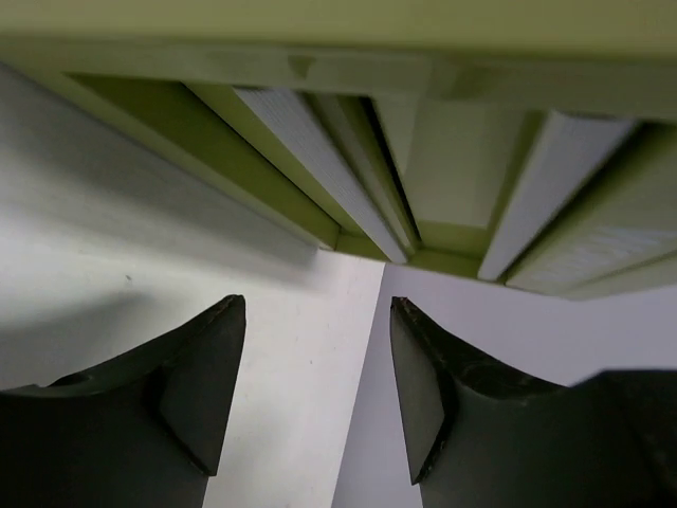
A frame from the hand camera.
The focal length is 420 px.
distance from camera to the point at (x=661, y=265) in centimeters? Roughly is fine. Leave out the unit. 15
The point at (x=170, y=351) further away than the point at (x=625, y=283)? Nope.
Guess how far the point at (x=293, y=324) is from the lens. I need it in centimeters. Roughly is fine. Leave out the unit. 33
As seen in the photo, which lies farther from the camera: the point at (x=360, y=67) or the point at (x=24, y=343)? point at (x=24, y=343)
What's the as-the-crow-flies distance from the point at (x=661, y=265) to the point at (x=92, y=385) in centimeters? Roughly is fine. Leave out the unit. 18
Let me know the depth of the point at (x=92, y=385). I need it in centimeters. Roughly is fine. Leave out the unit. 7
